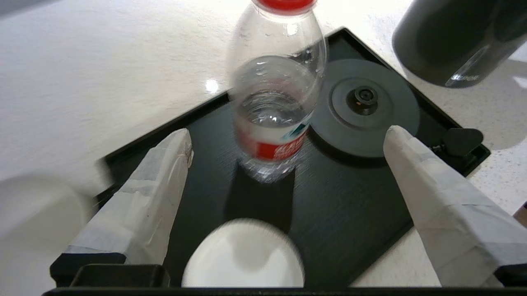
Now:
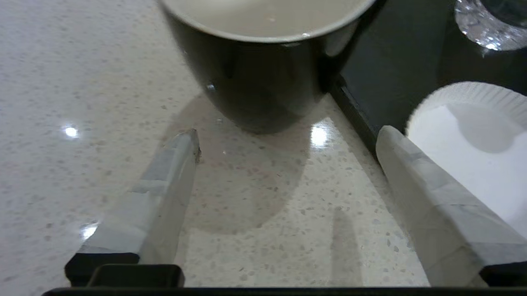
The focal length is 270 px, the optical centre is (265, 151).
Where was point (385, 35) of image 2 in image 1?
[196, 174]
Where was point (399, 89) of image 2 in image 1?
[202, 222]
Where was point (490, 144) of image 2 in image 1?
[256, 264]
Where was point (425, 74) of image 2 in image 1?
[223, 205]
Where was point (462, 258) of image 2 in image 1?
on the gripper
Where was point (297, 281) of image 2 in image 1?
out of view
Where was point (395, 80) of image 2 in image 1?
[200, 214]
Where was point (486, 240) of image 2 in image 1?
on the gripper
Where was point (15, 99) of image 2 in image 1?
out of view
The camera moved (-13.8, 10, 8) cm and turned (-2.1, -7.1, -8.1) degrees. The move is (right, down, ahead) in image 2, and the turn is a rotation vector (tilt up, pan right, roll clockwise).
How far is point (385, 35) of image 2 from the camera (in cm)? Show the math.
In image 1: (196, 174)
Lens distortion: small
Without the rotation = (196, 174) rotated by (2.1, 7.1, 8.1) degrees = (229, 156)
Parallax in x = 229 - 385 = -156 px
Pixels from centre = 229 - 265 = -36 px
Depth = (focal length × move right - pixels from centre × move ahead) / parallax = (270 × (-13.8) - (-36) × 8) / (-156) = (-3726 - (-288)) / (-156) = -3438 / (-156) = 22.0 cm
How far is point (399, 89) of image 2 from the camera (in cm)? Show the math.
In image 1: (202, 222)
Lens distortion: small
Without the rotation = (202, 222) rotated by (2.1, 7.1, 8.1) degrees = (228, 203)
Parallax in x = 228 - 399 = -171 px
Pixels from centre = 228 - 265 = -37 px
Depth = (focal length × move right - pixels from centre × move ahead) / parallax = (270 × (-13.8) - (-37) × 8) / (-171) = (-3726 - (-296)) / (-171) = -3430 / (-171) = 20.1 cm
